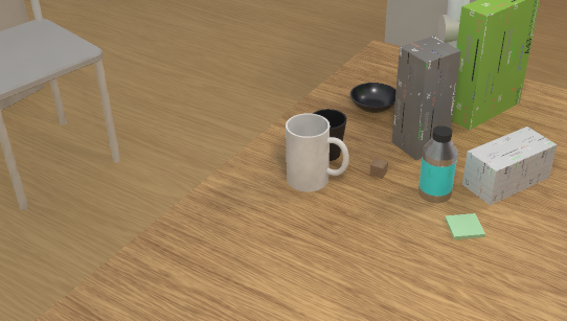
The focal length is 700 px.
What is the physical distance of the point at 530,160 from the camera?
114.9cm

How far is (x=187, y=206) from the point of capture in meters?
1.168

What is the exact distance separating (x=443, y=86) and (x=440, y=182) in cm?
17.3

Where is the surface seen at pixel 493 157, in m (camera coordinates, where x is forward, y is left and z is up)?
(1.141, -0.342, 0.005)

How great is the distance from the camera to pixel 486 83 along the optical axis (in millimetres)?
1293

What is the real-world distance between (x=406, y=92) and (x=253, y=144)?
11.75 inches

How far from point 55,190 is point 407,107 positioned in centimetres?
168.0

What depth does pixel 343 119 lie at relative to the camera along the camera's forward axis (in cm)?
124.6

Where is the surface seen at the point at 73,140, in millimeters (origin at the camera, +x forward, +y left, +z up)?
(2794, 828, 79)

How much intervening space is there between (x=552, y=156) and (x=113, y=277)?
29.05 inches

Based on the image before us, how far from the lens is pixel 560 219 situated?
112.2 centimetres

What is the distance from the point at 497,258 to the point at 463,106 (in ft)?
1.198

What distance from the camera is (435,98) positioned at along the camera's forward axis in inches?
47.21

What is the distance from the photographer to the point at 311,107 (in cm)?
141.2

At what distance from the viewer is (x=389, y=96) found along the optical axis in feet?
4.636

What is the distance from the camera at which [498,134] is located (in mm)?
1320

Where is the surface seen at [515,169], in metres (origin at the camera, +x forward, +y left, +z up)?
(1.138, -0.377, -0.015)
